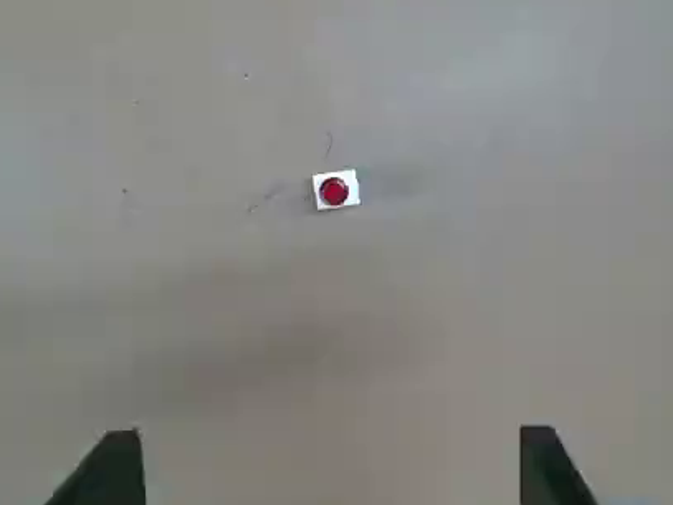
The z-distance from the camera to point <376, 459> is 63 cm.
The estimated depth of the red button switch at <334, 192> from the camera is 51 cm.
The distance between the lens and point <463, 461> is 63 cm.
Looking through the camera, point <33, 207> is about 61 cm away.
The camera sees point <181, 426> at a depth of 64 cm.
The distance of the red button switch at <334, 192> from point <571, 379> is about 30 cm.
Looking through the camera, point <571, 379> is about 61 cm away.
